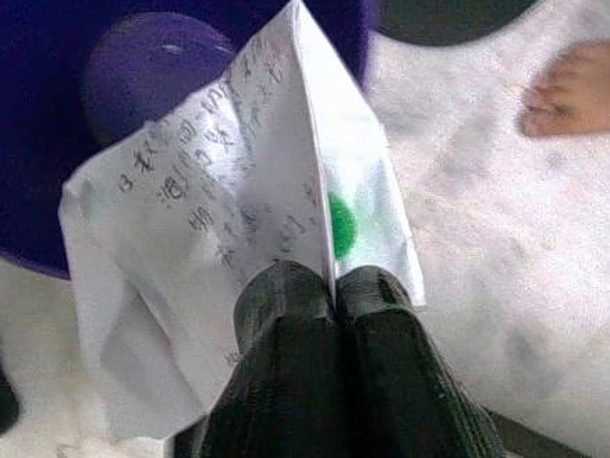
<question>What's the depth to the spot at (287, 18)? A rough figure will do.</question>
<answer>127 millimetres</answer>
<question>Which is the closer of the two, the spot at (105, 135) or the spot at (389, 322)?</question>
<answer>the spot at (389, 322)</answer>
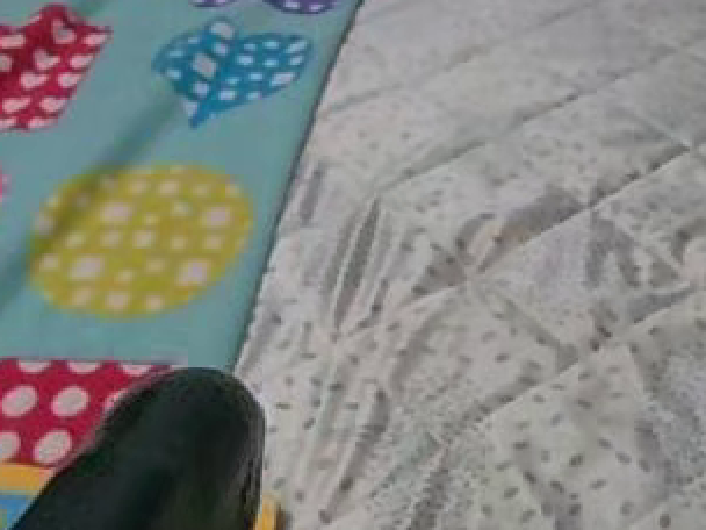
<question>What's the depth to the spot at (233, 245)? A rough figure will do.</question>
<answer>608 millimetres</answer>
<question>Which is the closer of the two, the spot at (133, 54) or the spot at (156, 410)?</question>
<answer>the spot at (156, 410)</answer>
